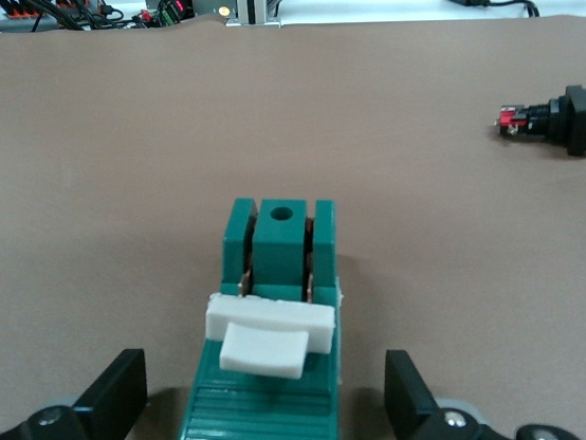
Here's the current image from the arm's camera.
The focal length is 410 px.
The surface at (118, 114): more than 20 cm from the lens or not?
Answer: yes
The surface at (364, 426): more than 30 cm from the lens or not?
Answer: no
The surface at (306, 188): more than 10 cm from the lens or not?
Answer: yes
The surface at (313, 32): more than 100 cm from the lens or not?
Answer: no
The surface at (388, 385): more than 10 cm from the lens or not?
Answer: yes
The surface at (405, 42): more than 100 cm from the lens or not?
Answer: no
